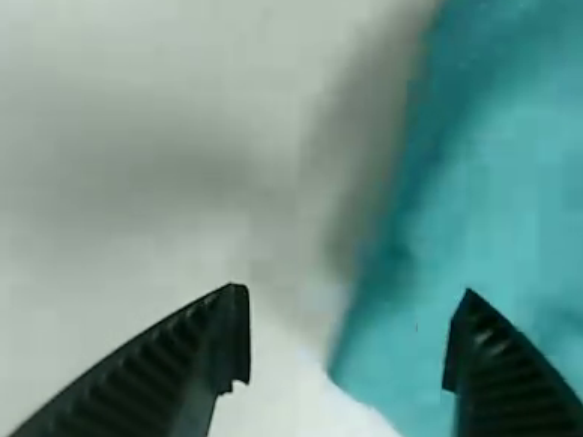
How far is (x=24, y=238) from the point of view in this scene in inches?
5.49

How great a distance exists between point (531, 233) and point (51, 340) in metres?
0.110

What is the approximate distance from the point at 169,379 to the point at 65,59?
0.234ft

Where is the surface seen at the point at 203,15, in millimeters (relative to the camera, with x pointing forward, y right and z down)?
(140, -18, -42)

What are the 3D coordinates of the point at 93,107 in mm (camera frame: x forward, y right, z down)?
(139, -41, -23)

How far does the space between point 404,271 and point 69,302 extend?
0.073 m

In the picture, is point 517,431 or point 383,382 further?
point 383,382

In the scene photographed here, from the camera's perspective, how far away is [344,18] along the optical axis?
0.475ft

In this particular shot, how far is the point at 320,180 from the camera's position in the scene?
0.148 metres

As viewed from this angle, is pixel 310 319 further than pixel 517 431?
Yes

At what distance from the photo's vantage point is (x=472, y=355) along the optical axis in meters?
0.109

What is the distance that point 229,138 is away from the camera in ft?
0.472

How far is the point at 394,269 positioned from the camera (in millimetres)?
152

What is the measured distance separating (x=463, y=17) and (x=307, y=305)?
0.237 feet

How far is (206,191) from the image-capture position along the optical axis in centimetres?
14.4

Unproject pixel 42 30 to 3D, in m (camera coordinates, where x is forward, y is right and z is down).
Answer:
(0.136, -0.050, -0.038)

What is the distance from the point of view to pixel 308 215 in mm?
148

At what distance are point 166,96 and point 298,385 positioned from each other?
7.0 centimetres

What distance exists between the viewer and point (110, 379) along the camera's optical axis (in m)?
0.102
